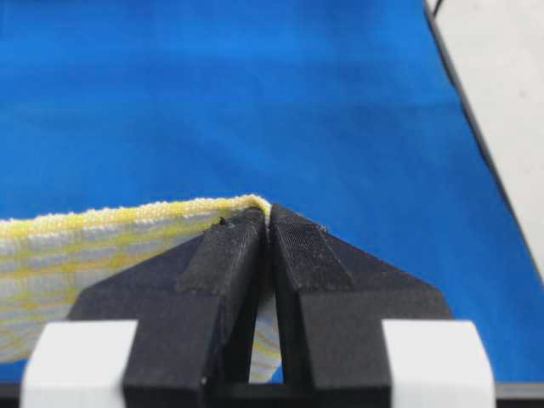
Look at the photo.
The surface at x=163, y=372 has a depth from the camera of seven centimetres.
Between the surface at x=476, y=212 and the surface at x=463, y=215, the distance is one centimetre.
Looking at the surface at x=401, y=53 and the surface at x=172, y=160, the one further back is the surface at x=401, y=53.
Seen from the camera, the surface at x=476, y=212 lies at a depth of thirty-six centimetres.
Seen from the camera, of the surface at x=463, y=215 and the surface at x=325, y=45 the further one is the surface at x=325, y=45.
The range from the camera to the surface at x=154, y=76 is thirty-eight centimetres.
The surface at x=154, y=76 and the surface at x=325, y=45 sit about fourteen centimetres from each other.
